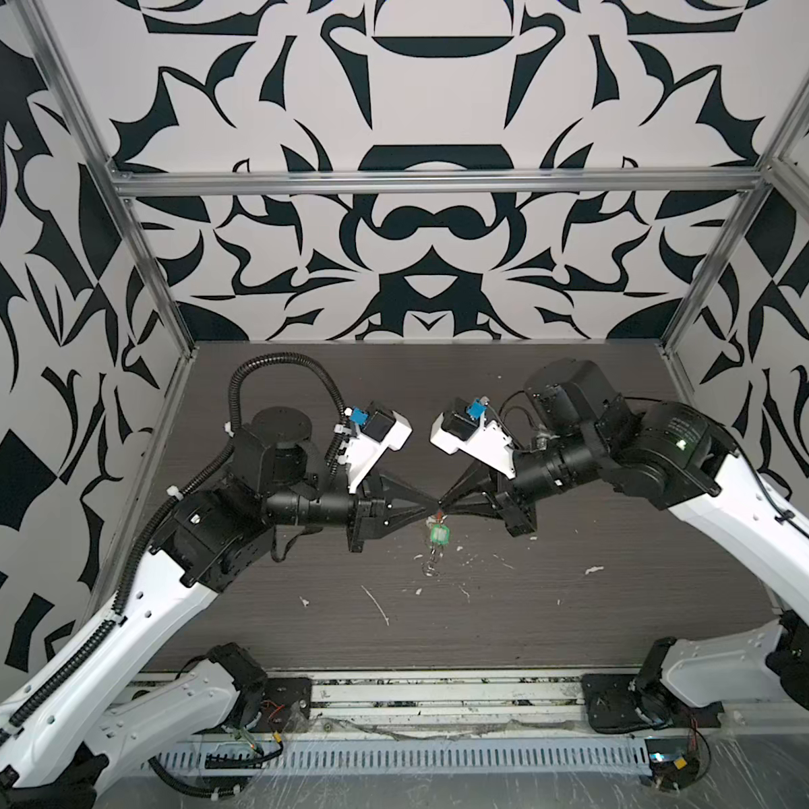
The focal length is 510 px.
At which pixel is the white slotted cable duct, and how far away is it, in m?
(382, 756), 0.713 m
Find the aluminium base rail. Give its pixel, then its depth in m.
(348, 704), 0.763 m
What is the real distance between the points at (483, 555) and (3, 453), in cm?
74.8
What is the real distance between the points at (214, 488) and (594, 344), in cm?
102.1
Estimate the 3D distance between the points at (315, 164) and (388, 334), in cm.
43.9
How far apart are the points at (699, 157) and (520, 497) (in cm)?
80.3
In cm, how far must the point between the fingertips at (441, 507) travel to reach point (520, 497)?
10.1
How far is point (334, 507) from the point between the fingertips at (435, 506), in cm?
12.1
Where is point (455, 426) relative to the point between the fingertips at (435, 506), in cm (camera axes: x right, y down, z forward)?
1.4, -9.6, -8.3
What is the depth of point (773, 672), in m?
0.481
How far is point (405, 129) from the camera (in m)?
0.894
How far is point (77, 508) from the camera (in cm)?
89.2
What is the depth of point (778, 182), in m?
0.893
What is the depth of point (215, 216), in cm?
101.7
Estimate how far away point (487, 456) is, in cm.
51.3
